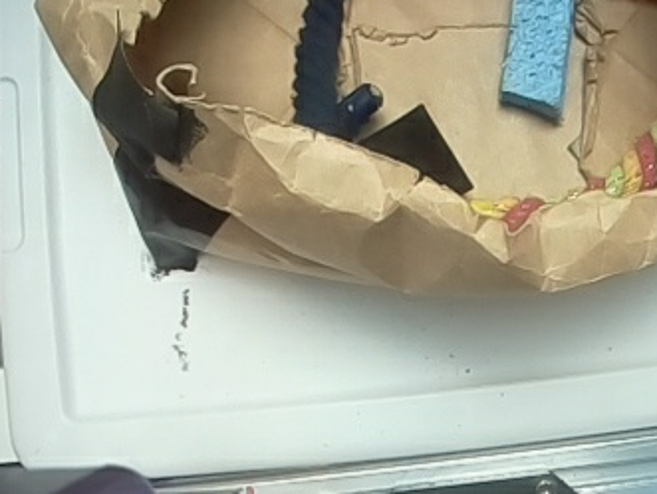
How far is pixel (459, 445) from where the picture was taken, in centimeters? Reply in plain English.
From the viewpoint of this photo, pixel (459, 445) is 27.8 cm away.
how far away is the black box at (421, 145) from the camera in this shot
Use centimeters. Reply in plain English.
The black box at (421, 145) has a depth from the camera of 27.9 cm.
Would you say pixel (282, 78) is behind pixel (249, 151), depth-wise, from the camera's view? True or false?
True.
